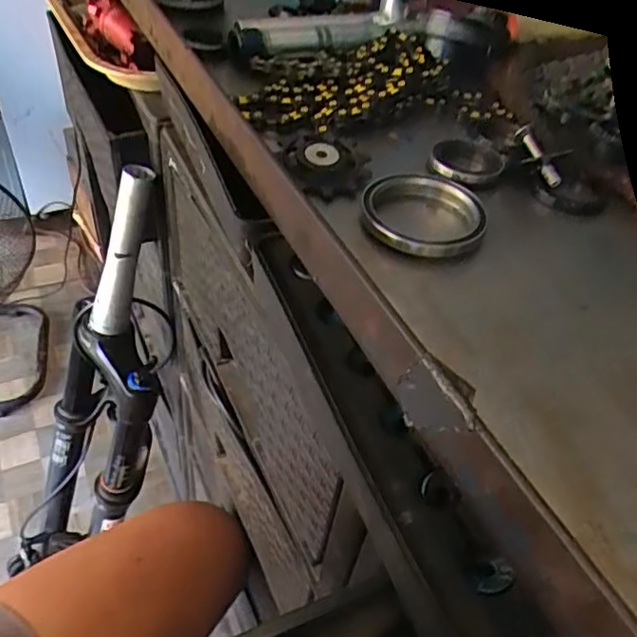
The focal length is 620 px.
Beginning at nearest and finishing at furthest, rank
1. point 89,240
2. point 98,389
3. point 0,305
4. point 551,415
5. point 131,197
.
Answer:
point 551,415
point 131,197
point 98,389
point 0,305
point 89,240

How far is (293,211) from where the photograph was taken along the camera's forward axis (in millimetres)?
235

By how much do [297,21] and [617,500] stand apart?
11.88 inches

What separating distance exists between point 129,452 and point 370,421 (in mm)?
475

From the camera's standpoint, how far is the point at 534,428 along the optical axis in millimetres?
183

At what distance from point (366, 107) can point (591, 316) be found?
0.150 m

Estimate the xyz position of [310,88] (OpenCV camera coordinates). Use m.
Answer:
(-0.004, -0.118, 0.316)

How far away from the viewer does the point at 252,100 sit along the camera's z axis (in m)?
0.302

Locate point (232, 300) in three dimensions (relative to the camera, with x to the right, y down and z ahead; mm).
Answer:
(-62, -13, 445)

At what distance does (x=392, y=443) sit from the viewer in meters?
0.267

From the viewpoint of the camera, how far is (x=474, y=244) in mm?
240

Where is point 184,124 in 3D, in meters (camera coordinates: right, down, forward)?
(-0.102, -0.147, 0.466)

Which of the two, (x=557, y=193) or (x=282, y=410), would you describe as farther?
(x=282, y=410)

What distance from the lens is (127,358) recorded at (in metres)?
0.665

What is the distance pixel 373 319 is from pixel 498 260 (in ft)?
0.240

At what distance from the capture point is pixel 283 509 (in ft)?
1.460

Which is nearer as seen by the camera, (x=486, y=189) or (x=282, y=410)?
(x=486, y=189)

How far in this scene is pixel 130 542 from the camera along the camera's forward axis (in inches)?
21.58

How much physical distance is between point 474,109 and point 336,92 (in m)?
0.076

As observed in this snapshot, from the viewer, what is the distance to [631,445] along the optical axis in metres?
0.183

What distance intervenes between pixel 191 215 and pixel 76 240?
3.999 ft

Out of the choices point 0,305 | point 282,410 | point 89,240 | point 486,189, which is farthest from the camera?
point 89,240

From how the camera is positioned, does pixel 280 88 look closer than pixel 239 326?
Yes
